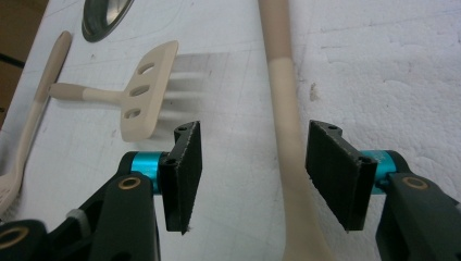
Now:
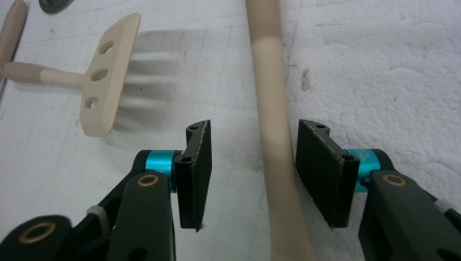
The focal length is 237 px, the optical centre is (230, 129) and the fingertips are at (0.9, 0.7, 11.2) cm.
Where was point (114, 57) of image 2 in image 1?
[156, 75]
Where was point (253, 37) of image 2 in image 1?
[269, 58]
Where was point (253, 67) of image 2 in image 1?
[269, 83]
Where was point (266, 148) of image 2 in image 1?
[280, 149]
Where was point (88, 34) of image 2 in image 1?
[125, 58]
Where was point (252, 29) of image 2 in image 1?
[268, 52]
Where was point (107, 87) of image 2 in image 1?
[149, 99]
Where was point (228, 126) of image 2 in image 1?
[248, 132]
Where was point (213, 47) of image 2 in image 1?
[235, 67]
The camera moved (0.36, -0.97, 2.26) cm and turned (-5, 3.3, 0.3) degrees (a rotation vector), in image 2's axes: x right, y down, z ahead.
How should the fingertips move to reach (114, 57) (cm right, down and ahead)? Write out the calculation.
Match in image 1: (156, 75)
Lens distortion: small
Corrected for the turn = (156, 75) rotated by (5, -3.3, -0.3) degrees = (138, 52)
Disparity in x = 138 − 114 = 24 px
Pixels from centre = 138 − 230 = -92 px
Depth = (focal length × move right − pixels from centre × move ahead) ÷ disparity = (237 × 0.36 − (-92) × 2.26) ÷ 24 = (85.32 − (-207.92)) ÷ 24 = 293.24 ÷ 24 = 12.2 cm
Right of the camera = (x − centre x) × depth ÷ focal length = (114 − 230) × 12.2 ÷ 237 = -6.0 cm
Down from the camera = (y − centre y) × depth ÷ focal length = (57 − 129) × 12.2 ÷ 237 = -3.7 cm
Offset = (right, down, depth) − fingertips = (-6.0, -3.7, 12.2) − (0.9, 0.7, 11.2) = (-6.9, -4.4, 1.0) cm
Between the fingers? no
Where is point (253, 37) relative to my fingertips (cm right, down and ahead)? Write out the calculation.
Match in image 1: (269, 58)
Lens distortion: small
Corrected for the turn = (269, 58) rotated by (5, -3.3, -0.3) degrees = (256, 35)
Disparity in x = 256 − 253 = 3 px, too small to triangulate
Depth by eye ≈ 11.8 cm
Right of the camera = (x − centre x) × depth ÷ focal length = (253 − 230) × 11.8 ÷ 237 = 1.1 cm
Down from the camera = (y − centre y) × depth ÷ focal length = (37 − 129) × 11.8 ÷ 237 = -4.6 cm
Offset = (right, down, depth) − fingertips = (1.1, -4.6, 11.8) − (0.9, 0.7, 11.2) = (0.2, -5.3, 0.6) cm
Between the fingers? no
